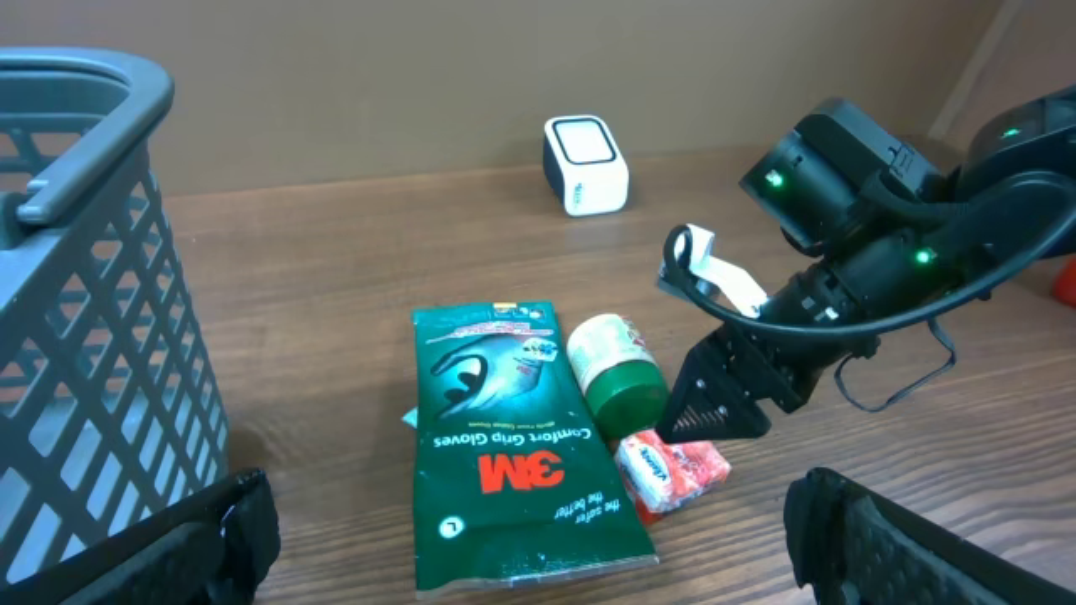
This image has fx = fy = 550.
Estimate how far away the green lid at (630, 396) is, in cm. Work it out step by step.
Physical size: about 6.0 cm
Opposite edges: (592, 413), (663, 383)
Size in the image = sqrt((663 - 592)^2 + (413 - 383)^2) = 77 px
Distance from the camera = focal length * physical size / size in the image = 550 * 6.0 / 77 = 42.9 cm
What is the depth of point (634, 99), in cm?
79.6
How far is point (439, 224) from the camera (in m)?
0.680
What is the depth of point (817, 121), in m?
0.294
